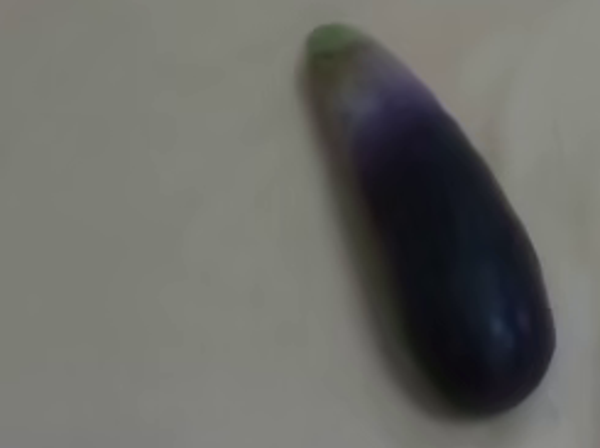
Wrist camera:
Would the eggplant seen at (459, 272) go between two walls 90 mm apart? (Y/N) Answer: Y
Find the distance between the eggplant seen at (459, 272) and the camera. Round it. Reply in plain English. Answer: The range from the camera to the eggplant seen at (459, 272) is 0.41 m.
